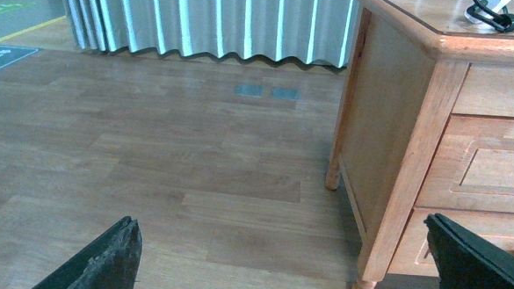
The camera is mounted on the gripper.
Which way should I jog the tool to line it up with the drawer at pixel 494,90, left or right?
right
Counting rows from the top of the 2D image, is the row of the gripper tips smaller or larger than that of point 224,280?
smaller
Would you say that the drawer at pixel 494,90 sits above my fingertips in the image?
yes
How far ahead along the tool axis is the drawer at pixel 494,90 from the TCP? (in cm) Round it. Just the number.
31
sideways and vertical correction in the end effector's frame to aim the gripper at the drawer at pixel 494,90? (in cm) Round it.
28 right, 6 down
